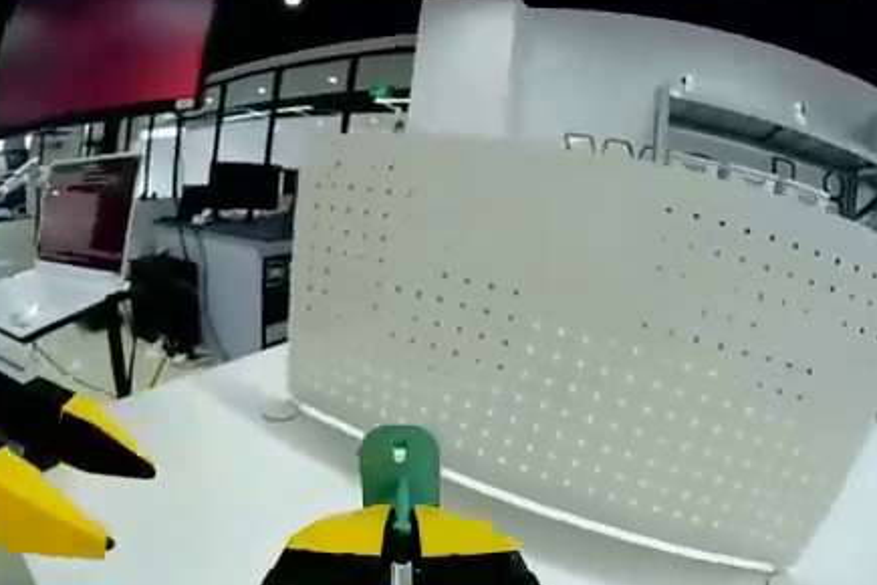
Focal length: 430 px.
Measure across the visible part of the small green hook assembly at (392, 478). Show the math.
True size ≈ 2.6 cm
Edges: (359, 478), (440, 478)
Size in the image = 440 - 359 = 81 px
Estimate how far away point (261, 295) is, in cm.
224.1
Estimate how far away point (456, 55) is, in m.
2.48
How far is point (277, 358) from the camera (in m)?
0.74
